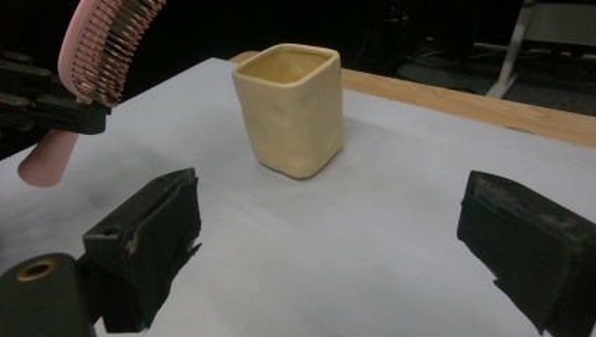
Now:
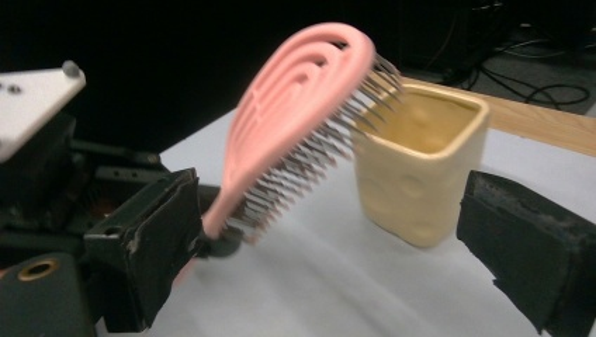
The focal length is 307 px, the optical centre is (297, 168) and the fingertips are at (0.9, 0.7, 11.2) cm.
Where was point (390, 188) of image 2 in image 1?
[266, 123]
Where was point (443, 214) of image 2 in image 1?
[310, 142]
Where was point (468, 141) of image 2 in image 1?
[318, 75]
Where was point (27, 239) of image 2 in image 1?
out of view
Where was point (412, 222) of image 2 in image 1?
[287, 153]
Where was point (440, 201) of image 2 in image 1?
[304, 128]
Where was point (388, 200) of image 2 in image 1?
[267, 135]
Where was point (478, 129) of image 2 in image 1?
[327, 68]
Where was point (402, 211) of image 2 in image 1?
[279, 143]
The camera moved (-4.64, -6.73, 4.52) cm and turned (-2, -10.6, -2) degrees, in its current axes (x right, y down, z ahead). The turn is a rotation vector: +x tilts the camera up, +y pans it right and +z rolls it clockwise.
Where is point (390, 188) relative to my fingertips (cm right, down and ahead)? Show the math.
Same point in image 1: (266, 123)
Lens distortion: small
With the camera's turn undone = (266, 123) rotated by (2, 10.6, 2) degrees = (325, 112)
Disparity in y = 112 - 188 = -76 px
Pixels from centre = 112 - 168 = -56 px
Depth = (focal length · move down - pixels from centre · move ahead) / disparity = (307 · (-6.73) - (-56) · 4.52) / (-76) = (-2066.11 - (-253.12)) / (-76) = -1812.99 / (-76) = 23.9 cm
Right of the camera = (x - centre x) · depth / focal length = (390 - 297) · 23.9 / 307 = 7.2 cm
Down from the camera = (y - centre y) · depth / focal length = (188 - 168) · 23.9 / 307 = 1.6 cm
Offset = (right, down, depth) - fingertips = (7.2, 1.6, 23.9) - (0.9, 0.7, 11.2) = (6.3, 0.9, 12.7) cm
If I closed now, would that point be between the fingertips? no
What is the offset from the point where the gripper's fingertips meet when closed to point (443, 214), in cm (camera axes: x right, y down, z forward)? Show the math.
Same point in image 1: (310, 142)
Lens distortion: small
With the camera's turn undone = (310, 142) rotated by (2, 10.6, 2) degrees = (369, 132)
Disparity in y = 132 - 214 = -82 px
Pixels from centre = 132 - 168 = -36 px
Depth = (focal length · move down - pixels from centre · move ahead) / disparity = (307 · (-6.73) - (-36) · 4.52) / (-82) = (-2066.11 - (-162.72)) / (-82) = -1903.39 / (-82) = 23.2 cm
Right of the camera = (x - centre x) · depth / focal length = (443 - 297) · 23.2 / 307 = 11.0 cm
Down from the camera = (y - centre y) · depth / focal length = (214 - 168) · 23.2 / 307 = 3.5 cm
Offset = (right, down, depth) - fingertips = (11.0, 3.5, 23.2) - (0.9, 0.7, 11.2) = (10.1, 2.8, 12.0) cm
If I closed now, would that point be between the fingertips? no
